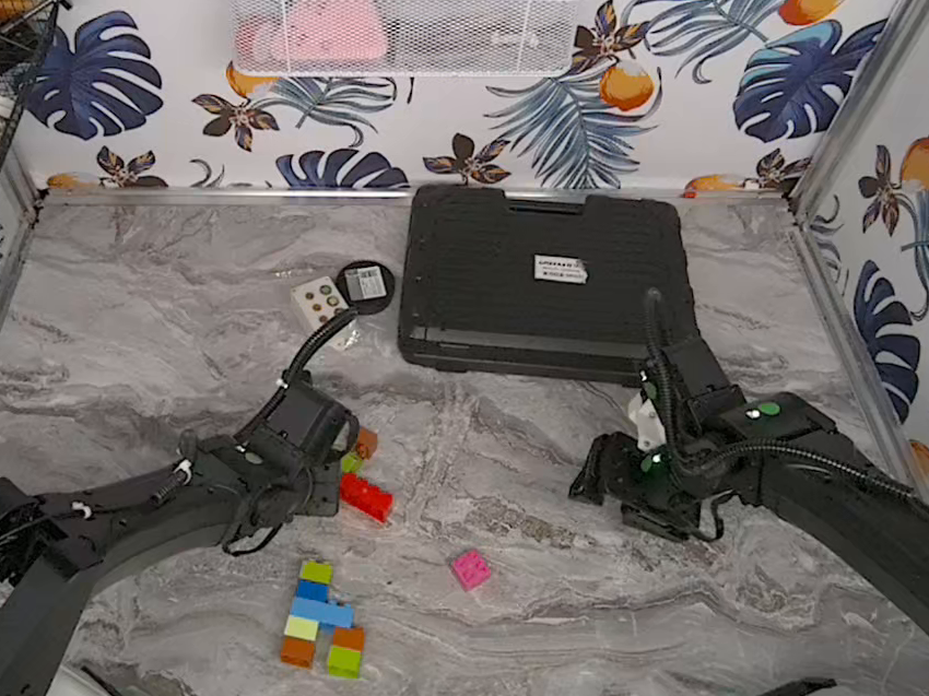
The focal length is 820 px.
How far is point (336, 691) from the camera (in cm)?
81.0
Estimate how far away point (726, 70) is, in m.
1.104
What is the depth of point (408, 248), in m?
1.119
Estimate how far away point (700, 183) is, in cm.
128.3
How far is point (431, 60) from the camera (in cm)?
93.0
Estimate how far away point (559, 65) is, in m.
0.944
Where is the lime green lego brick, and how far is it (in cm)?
(343, 663), 80.8 cm
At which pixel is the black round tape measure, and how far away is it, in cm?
(366, 285), 111.3 cm
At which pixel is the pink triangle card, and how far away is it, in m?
(332, 21), 0.925 m
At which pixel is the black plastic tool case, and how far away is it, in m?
(483, 281), 1.052 m
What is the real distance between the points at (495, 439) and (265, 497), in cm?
40.5
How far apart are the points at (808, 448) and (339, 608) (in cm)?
48.4
